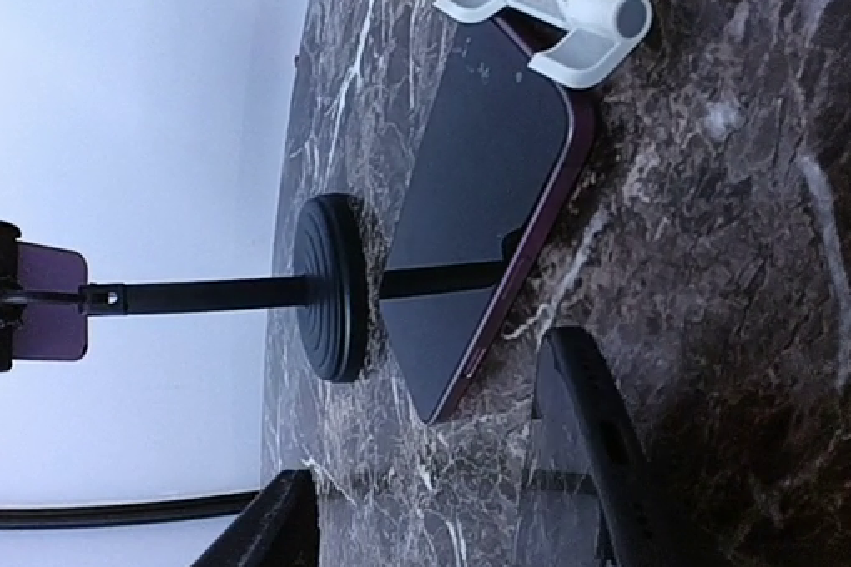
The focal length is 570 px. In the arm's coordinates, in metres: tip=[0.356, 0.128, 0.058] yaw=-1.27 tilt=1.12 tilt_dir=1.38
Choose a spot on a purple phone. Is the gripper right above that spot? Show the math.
Purple phone: at (52, 334)
Going straight down, the gripper lands at: (657, 436)
Offset right in the picture ≈ -0.279 m
Offset up in the picture ≈ -0.022 m (measured parallel to the ground, though from here the point appears above the landing spot)
Picture right, in the arm's axes = (cos(yaw), sin(yaw)) = (cos(-1.27), sin(-1.27)) = (0.296, -0.955)
Picture up, in the arm's axes = (-sin(yaw), cos(yaw)) = (0.955, 0.296)
Move = offset right * picture right + offset up * picture up = -0.279 * (0.296, -0.955) + (-0.022) * (0.955, 0.296) = (-0.104, 0.260) m
New position = tip + move = (0.356, 0.128) + (-0.104, 0.260) = (0.252, 0.388) m
Length of the move = sqrt((-0.104)^2 + 0.260^2) = 0.280 m
Lined up (within 0.02 m)? 0.280 >= 0.02, so no
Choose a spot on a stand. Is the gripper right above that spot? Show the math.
Stand: at (327, 292)
Going straight down, the gripper lands at: (657, 436)
Offset right in the picture ≈ -0.211 m
Offset up in the picture ≈ 0.008 m
Picture right, in the arm's axes = (cos(yaw), sin(yaw)) = (cos(-1.27), sin(-1.27)) = (0.296, -0.955)
Picture up, in the arm's axes = (-sin(yaw), cos(yaw)) = (0.955, 0.296)
Move = offset right * picture right + offset up * picture up = -0.211 * (0.296, -0.955) + 0.008 * (0.955, 0.296) = (-0.055, 0.204) m
New position = tip + move = (0.356, 0.128) + (-0.055, 0.204) = (0.301, 0.332) m
Length of the move = sqrt((-0.055)^2 + 0.204^2) = 0.211 m
Lined up (within 0.02 m)? 0.211 >= 0.02, so no
